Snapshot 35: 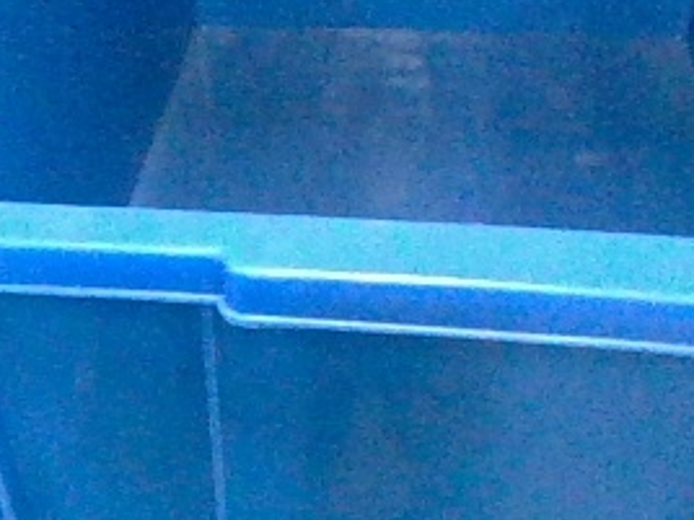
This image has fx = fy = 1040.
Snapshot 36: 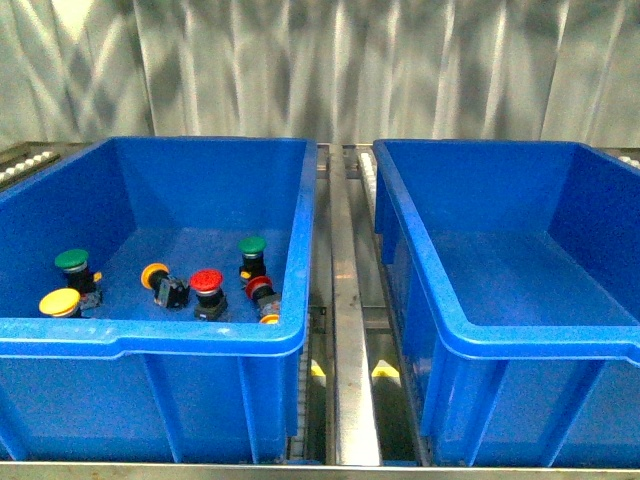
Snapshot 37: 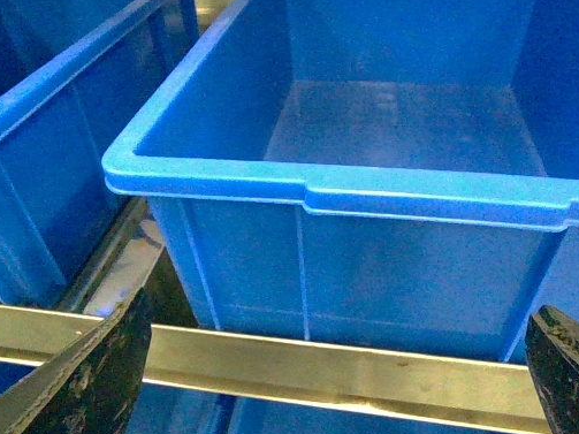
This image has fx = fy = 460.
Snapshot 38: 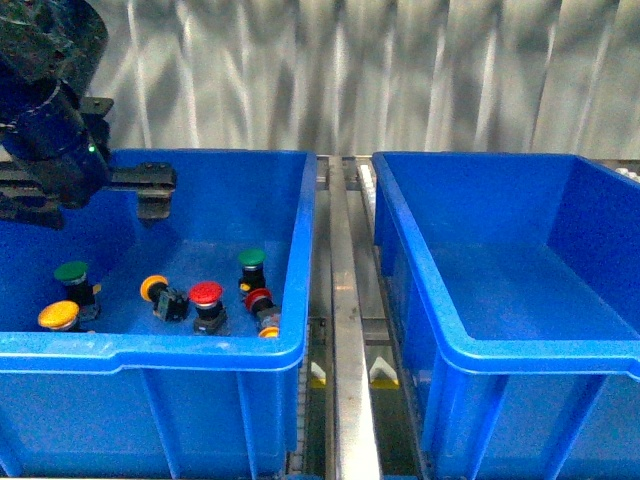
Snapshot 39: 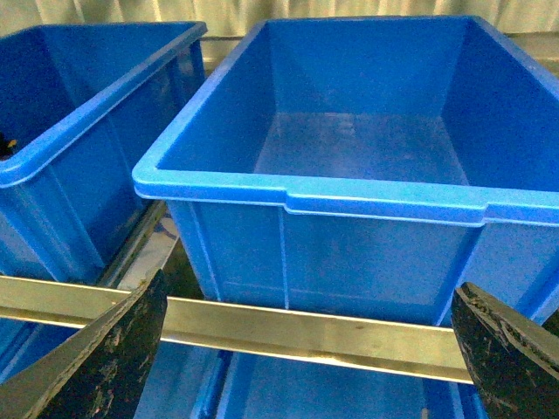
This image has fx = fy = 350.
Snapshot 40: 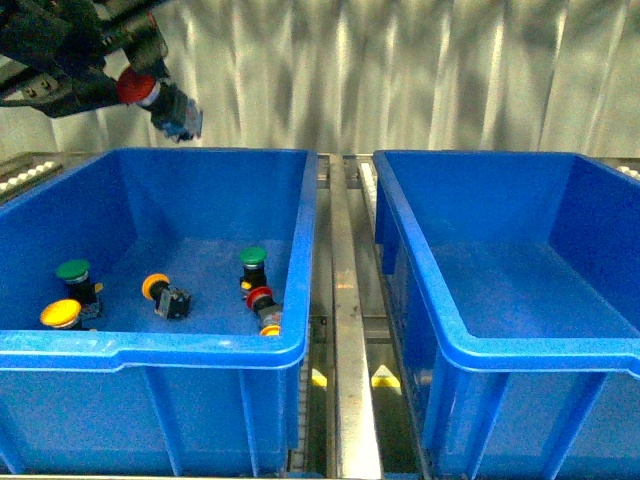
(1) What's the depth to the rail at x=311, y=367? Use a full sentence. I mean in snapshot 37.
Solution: The camera sees the rail at x=311, y=367 at a depth of 326 mm.
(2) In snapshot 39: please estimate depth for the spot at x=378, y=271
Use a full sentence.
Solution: The distance between the camera and the spot at x=378, y=271 comes out to 273 mm.
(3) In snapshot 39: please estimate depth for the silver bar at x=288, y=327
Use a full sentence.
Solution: From the lens, the silver bar at x=288, y=327 is about 325 mm away.
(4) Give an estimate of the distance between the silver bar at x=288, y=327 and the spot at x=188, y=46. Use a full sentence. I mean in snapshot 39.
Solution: Measured in 3D, the distance from the silver bar at x=288, y=327 to the spot at x=188, y=46 is 482 mm.
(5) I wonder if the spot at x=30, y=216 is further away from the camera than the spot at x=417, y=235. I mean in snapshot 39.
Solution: Yes
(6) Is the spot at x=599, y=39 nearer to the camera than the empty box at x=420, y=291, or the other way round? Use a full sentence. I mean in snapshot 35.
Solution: In the depth comparison of the empty box at x=420, y=291 and the spot at x=599, y=39, the closer one is the empty box at x=420, y=291.
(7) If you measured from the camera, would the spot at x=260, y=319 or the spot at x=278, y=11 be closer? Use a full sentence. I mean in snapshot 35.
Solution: Looking at the spot at x=260, y=319 and the spot at x=278, y=11, the camera sits closer to the spot at x=260, y=319.
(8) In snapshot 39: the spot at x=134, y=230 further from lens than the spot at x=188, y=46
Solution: No
